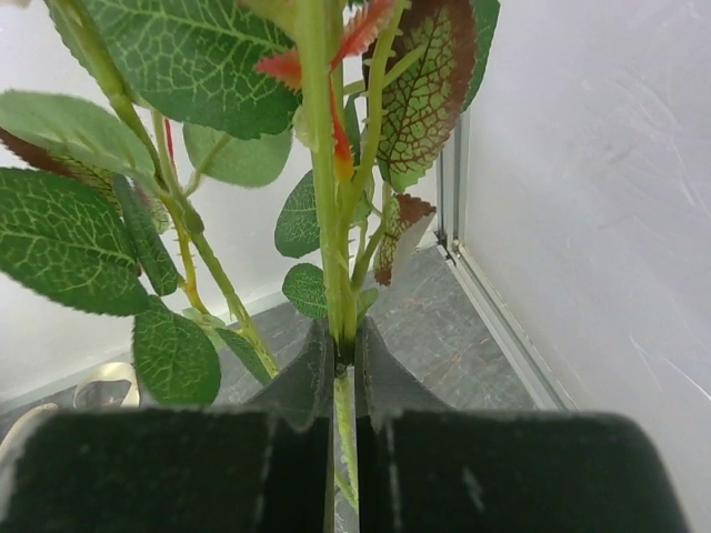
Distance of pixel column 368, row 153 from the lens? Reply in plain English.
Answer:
That's 10.2 centimeters.
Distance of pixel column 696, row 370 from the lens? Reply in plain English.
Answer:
That's 30.1 centimeters.
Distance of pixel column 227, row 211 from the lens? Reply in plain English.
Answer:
That's 50.3 centimeters.
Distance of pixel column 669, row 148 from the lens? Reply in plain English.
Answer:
That's 25.6 centimeters.
